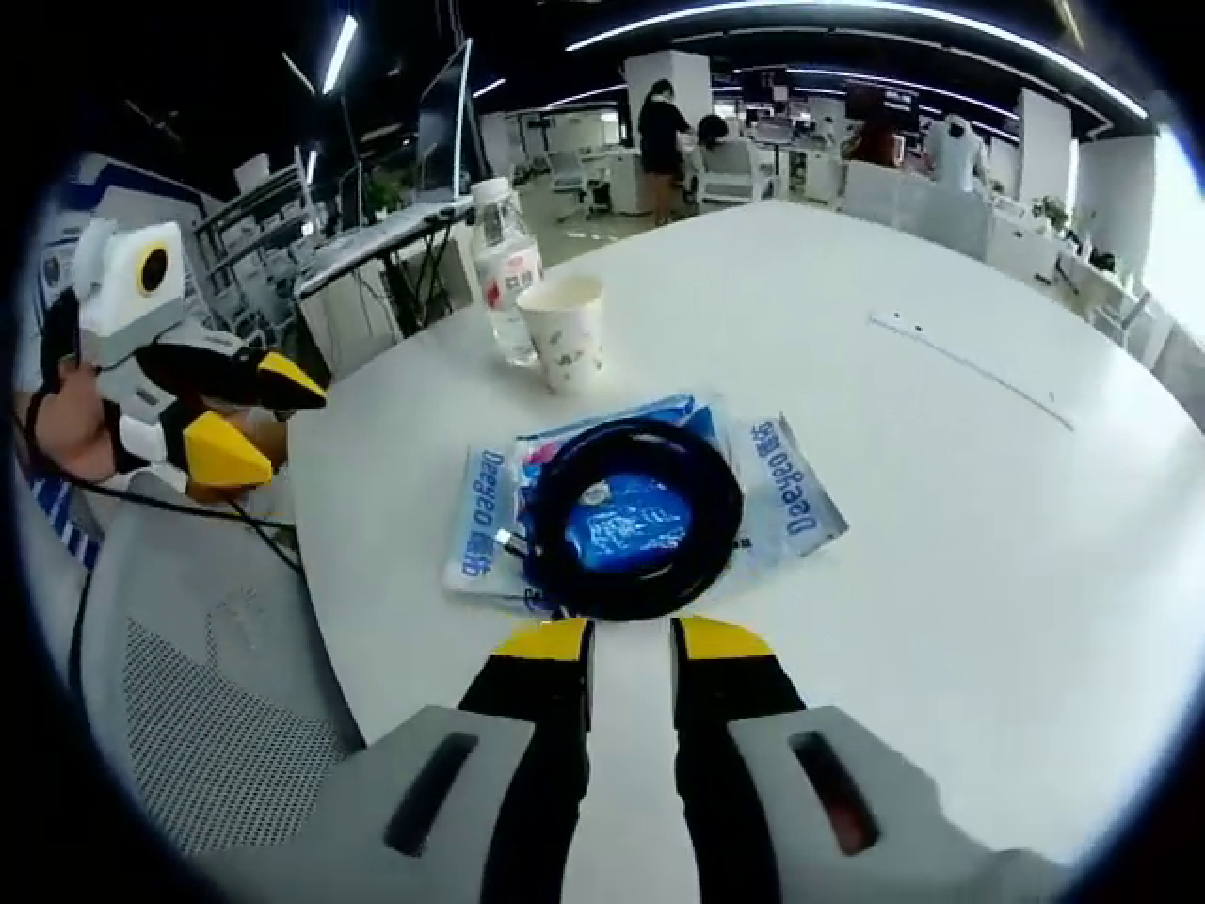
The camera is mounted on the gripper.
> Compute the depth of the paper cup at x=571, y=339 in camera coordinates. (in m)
Roughly 0.284 m
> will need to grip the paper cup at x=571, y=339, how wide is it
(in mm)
Roughly 54 mm
